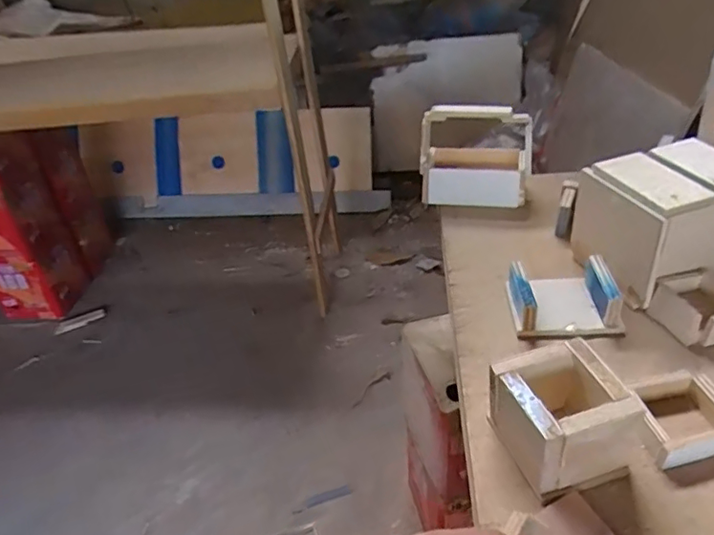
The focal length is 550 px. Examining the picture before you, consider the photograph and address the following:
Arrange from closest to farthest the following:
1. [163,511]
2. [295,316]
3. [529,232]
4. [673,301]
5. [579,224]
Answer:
[673,301] → [579,224] → [529,232] → [163,511] → [295,316]

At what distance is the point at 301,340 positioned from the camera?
1.789 meters

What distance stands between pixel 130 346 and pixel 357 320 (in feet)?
2.483

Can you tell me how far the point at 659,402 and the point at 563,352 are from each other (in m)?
0.137

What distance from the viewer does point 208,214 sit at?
2360 mm

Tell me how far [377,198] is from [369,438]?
46.11 inches

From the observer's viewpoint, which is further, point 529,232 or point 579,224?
point 529,232

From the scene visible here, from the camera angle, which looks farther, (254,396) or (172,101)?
(254,396)

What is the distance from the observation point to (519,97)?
2327 millimetres

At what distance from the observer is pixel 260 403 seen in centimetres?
161.7

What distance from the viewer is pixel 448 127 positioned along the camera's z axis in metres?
0.870

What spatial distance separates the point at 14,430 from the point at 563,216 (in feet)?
5.248

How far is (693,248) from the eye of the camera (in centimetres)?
61.7

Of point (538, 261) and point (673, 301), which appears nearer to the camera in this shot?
point (673, 301)

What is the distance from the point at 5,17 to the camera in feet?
7.719

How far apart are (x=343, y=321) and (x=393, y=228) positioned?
0.586m

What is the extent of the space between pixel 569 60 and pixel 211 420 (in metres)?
1.797

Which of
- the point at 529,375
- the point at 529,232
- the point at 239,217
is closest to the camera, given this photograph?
the point at 529,375

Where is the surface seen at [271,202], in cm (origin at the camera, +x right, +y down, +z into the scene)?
(-36.3, -27.9, 234.0)

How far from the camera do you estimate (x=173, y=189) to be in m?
2.345

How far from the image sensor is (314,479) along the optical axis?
1430 mm

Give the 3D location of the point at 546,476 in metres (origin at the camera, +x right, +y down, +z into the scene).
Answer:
(0.160, 0.176, 0.463)

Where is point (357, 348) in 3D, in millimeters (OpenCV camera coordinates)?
(3, 258, 1751)
